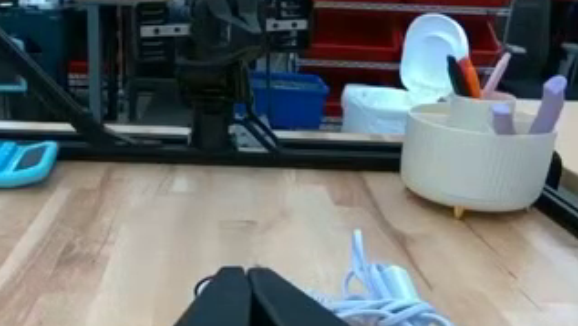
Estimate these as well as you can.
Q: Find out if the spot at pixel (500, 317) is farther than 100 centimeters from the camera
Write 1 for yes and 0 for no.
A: 0
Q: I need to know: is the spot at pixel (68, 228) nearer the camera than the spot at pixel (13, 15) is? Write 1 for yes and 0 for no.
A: 1
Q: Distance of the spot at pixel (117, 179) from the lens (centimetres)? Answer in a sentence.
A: I'd say 63.4 centimeters.
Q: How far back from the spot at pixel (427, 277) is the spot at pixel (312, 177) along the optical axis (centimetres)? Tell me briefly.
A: Roughly 19.7 centimeters.
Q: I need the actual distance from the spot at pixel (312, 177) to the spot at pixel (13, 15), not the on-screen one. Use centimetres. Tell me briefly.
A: Around 205.6 centimeters.
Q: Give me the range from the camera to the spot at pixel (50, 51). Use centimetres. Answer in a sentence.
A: It's 234.1 centimeters away.
